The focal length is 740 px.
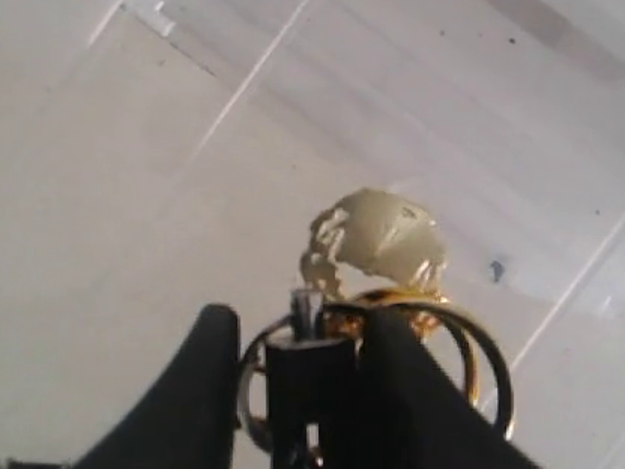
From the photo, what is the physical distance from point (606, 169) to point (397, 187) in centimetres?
8.4

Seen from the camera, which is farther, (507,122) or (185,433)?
(507,122)

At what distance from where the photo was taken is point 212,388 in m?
0.092

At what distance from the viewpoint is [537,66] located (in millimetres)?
287

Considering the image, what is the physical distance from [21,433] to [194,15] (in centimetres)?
16.3

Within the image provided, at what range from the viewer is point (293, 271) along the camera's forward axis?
0.919 ft

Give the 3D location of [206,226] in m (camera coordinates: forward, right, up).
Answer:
(0.276, -0.039, 0.003)

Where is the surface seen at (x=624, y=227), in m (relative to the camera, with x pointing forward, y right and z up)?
(0.293, 0.122, 0.003)

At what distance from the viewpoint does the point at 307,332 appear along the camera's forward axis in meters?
0.108

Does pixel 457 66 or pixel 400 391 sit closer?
pixel 400 391

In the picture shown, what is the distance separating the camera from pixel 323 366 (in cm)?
10.3

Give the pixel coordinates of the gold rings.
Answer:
[469,354]

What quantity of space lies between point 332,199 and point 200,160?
0.170ft

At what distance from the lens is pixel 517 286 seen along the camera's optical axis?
289 mm

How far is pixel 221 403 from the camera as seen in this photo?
91 millimetres

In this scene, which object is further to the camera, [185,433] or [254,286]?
[254,286]

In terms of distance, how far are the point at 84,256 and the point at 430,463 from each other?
219mm

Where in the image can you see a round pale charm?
(374, 241)

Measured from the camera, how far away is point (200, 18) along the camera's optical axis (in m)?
0.273
